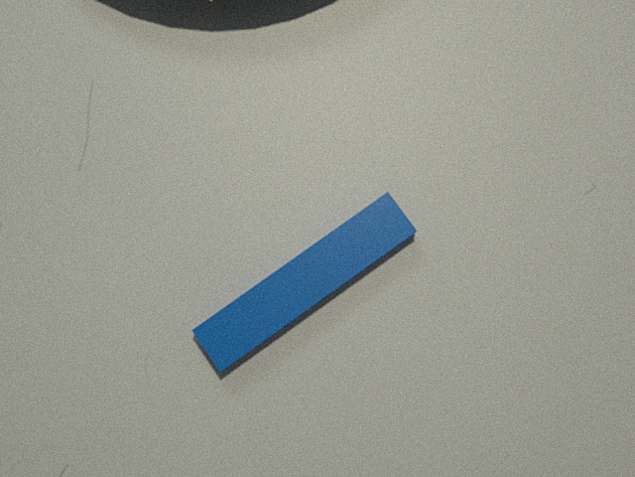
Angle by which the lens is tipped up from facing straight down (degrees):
9 degrees
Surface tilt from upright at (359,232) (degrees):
90 degrees
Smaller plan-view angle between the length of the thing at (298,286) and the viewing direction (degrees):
53 degrees
